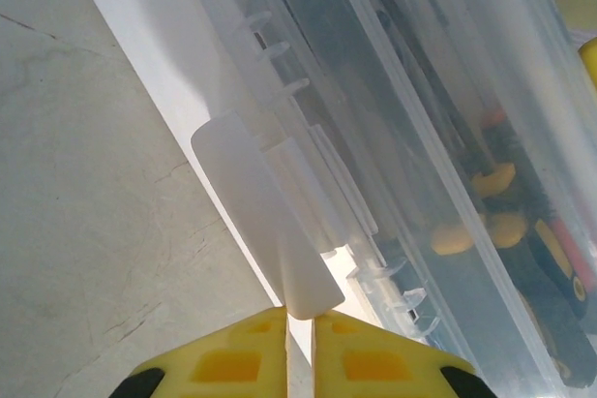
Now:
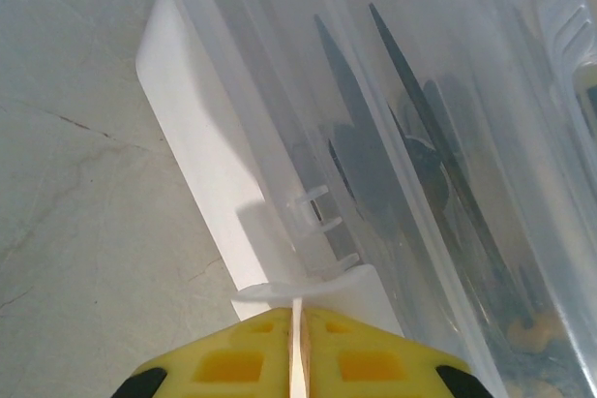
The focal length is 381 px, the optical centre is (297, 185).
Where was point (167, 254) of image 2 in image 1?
[130, 155]
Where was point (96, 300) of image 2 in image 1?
[57, 196]
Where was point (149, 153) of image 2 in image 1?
[102, 58]
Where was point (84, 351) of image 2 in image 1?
[50, 244]
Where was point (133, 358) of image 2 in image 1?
[102, 254]
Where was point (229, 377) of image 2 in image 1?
on the gripper
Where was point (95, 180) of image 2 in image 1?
[45, 80]
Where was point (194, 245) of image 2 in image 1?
[157, 149]
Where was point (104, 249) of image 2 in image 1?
[62, 147]
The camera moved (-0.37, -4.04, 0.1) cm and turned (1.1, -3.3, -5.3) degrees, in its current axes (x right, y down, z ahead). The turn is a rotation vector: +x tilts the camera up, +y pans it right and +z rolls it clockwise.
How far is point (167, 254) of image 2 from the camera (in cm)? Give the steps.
In image 1: (130, 155)
Lens distortion: small
With the camera's turn undone = (130, 155) rotated by (-1.1, 3.3, 5.3) degrees = (159, 149)
Shift in y = 149 - 254 = -105 px
Pixels from centre = 149 - 185 = -36 px
Depth = (focal length * move down - pixels from centre * move ahead) / shift = (381 * (-4.04) - (-36) * 0.1) / (-105) = (-1539.24 - (-3.6)) / (-105) = -1535.64 / (-105) = 14.6 cm
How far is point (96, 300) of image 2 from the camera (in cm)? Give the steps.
In image 1: (57, 196)
Lens distortion: small
With the camera's turn undone = (57, 196) rotated by (-1.1, 3.3, 5.3) degrees = (86, 182)
Shift in y = 182 - 300 = -118 px
Pixels from centre = 182 - 185 = -3 px
Depth = (focal length * move down - pixels from centre * move ahead) / shift = (381 * (-4.04) - (-3) * 0.1) / (-118) = (-1539.24 - (-0.3)) / (-118) = -1538.94 / (-118) = 13.0 cm
